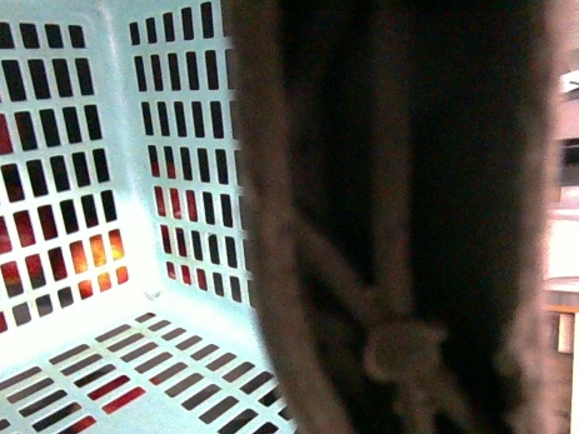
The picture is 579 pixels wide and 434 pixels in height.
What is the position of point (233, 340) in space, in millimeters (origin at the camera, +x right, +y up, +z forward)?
(-34, -75, 301)

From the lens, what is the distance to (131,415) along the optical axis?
25.2 cm

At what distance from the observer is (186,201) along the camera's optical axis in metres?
0.304

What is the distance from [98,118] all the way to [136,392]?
16.1 cm

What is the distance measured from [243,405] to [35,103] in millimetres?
196

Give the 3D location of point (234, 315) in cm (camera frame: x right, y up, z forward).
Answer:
(-3.4, -6.1, 30.7)

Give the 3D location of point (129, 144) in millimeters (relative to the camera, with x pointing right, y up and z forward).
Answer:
(-99, 44, 317)

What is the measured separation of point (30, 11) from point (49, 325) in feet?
0.576

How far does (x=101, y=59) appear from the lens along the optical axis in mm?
299

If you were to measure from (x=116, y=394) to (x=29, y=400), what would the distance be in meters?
0.046

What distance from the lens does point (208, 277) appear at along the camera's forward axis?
0.315m

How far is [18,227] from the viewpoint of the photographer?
28.4 centimetres

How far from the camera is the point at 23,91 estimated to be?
0.275 meters

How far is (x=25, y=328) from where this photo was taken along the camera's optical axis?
29.6 cm

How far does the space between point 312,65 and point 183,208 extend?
255 millimetres

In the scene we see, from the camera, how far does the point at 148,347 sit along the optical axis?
0.305 m

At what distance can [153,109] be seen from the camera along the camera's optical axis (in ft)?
0.921

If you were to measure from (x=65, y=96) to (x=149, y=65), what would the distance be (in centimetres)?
5.7
